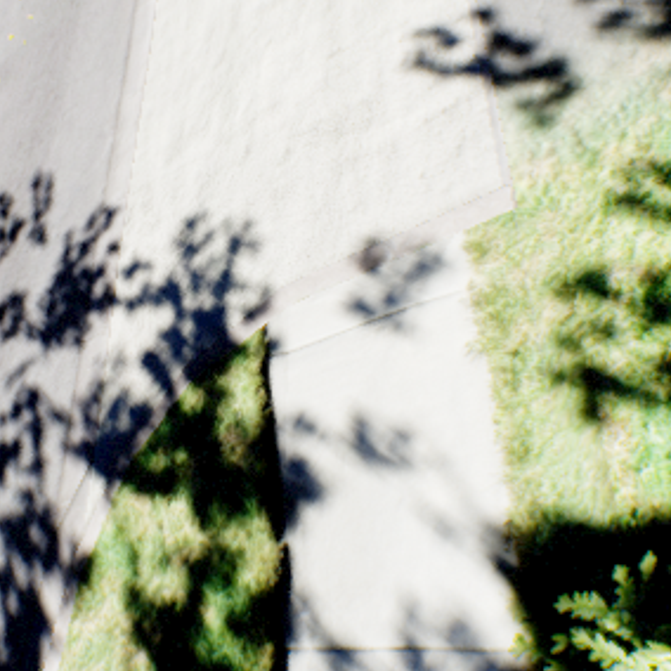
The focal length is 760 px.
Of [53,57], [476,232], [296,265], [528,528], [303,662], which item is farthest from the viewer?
[53,57]

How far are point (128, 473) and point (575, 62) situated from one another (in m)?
3.80

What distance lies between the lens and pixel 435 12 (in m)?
5.20

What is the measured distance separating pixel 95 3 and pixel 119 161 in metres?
3.11

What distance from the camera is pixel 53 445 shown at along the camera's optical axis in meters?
5.88

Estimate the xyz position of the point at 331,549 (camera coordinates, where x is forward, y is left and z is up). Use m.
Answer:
(4.11, 0.06, -1.08)

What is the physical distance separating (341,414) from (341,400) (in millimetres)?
83

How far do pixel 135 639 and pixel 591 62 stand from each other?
4258 mm

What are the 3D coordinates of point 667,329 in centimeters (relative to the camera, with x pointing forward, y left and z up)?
(369, -143, 6)

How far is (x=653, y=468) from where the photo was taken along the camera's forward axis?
353 centimetres

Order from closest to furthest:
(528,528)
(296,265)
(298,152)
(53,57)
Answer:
(528,528), (296,265), (298,152), (53,57)

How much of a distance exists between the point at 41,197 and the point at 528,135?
520 cm

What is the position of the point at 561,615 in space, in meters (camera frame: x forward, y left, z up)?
(3.43, -0.87, -1.11)

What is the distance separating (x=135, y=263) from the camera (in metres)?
6.08

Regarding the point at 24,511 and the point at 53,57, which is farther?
the point at 53,57

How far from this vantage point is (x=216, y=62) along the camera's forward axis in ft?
21.2

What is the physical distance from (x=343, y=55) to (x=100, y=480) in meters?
3.61

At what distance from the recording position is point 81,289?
6434 millimetres

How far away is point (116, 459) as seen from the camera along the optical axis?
539 centimetres

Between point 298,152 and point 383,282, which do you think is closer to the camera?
point 383,282

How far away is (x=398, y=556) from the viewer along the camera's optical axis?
390 centimetres

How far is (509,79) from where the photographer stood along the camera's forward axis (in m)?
4.67
